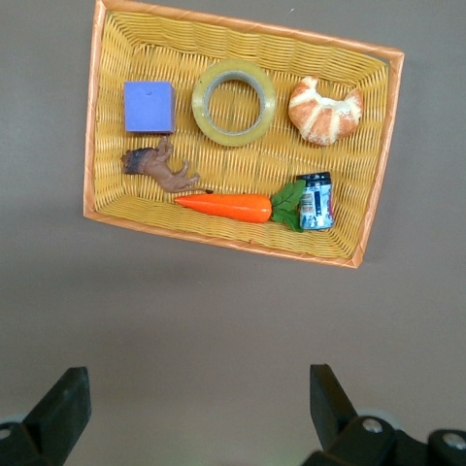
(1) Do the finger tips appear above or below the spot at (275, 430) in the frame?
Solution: Above.
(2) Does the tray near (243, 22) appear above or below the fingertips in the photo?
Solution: Above.
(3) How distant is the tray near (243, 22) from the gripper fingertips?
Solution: Approximately 43.9 centimeters.
